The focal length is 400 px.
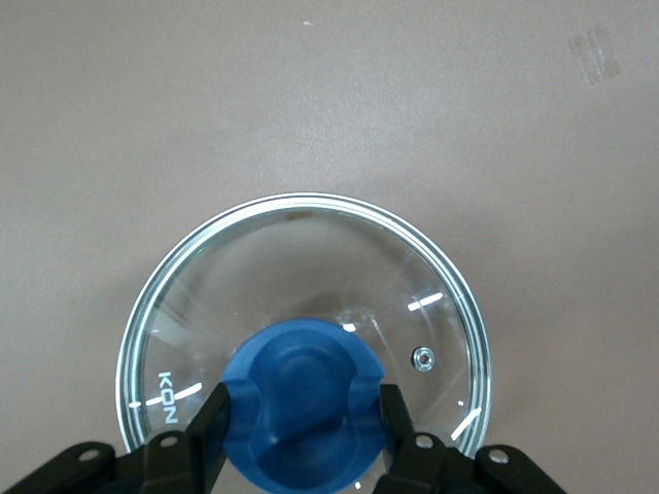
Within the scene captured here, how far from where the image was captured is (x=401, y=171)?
8.87 inches

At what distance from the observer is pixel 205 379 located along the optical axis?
21.2cm

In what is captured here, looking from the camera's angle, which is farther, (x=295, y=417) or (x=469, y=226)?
(x=469, y=226)

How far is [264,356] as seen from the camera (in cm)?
14.7

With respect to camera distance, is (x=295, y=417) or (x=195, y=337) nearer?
(x=295, y=417)

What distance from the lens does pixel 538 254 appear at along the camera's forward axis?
0.768 ft

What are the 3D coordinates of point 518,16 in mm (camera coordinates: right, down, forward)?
(103, -130, 219)

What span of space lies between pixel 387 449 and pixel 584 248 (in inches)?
7.13

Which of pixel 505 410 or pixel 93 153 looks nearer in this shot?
pixel 93 153

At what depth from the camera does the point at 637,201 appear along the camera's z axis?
23.3cm

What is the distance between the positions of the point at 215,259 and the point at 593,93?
9.09 inches

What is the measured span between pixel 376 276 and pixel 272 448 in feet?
0.338

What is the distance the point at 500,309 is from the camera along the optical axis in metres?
0.237

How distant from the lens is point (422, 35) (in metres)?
0.218

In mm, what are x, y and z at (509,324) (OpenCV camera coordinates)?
(106, 44, 238)

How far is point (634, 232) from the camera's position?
0.772 feet

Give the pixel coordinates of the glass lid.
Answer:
(309,298)

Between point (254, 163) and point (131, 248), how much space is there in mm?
85
